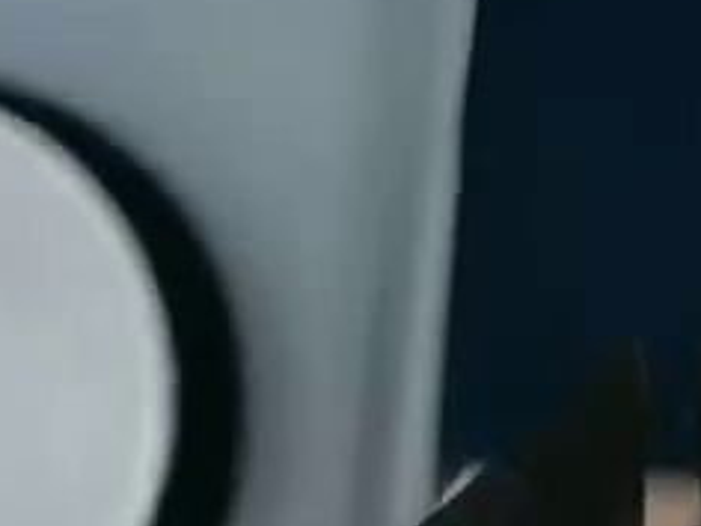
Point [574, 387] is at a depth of 10.6 in.
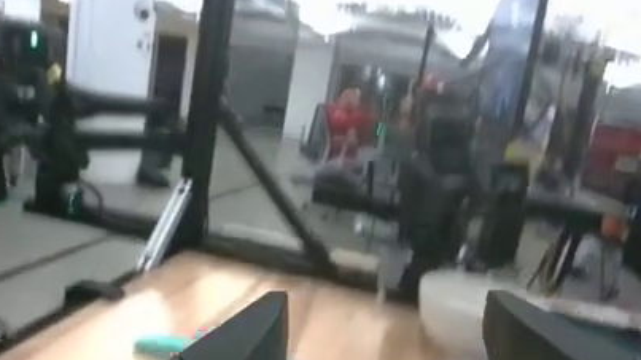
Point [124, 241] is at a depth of 31.4 in.
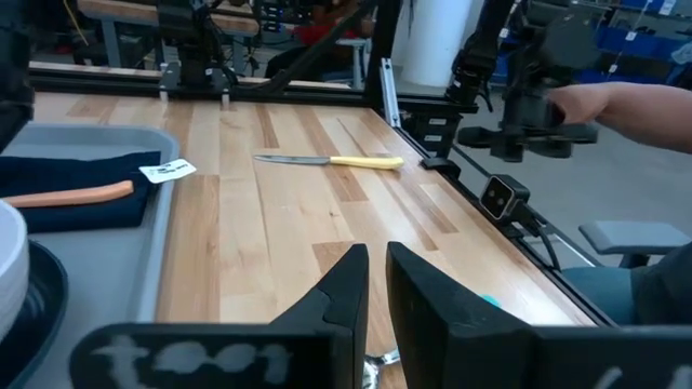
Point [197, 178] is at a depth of 16.8 in.
